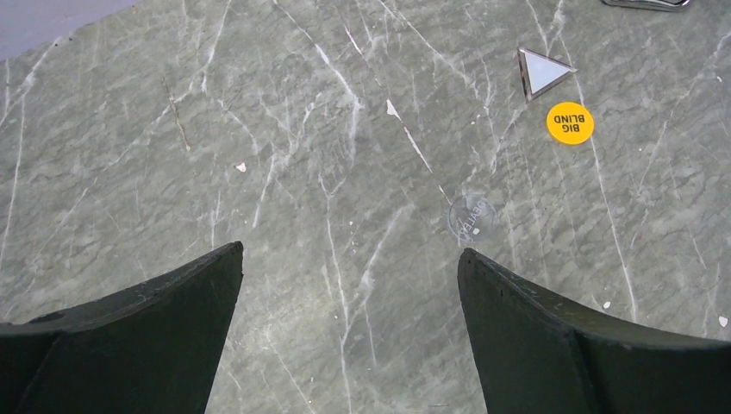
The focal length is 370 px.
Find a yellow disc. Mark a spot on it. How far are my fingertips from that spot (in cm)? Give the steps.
Where the fingertips would meet: at (349, 253), depth ≈ 14.9 cm
Yellow disc: at (570, 121), depth ≈ 40.1 cm
Ahead = object depth - fingertip depth = 40.1 - 14.9 = 25.2 cm
Right of the fingertips ≈ 23.0 cm
Down from the fingertips ≈ -11.3 cm
Straight-line distance = √(ahead² + right² + down²) = √(25.2² + 23.0² + (-11.3)²) = 35.9 cm
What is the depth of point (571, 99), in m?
0.413
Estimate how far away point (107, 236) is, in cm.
39.6
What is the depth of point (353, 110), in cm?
42.0
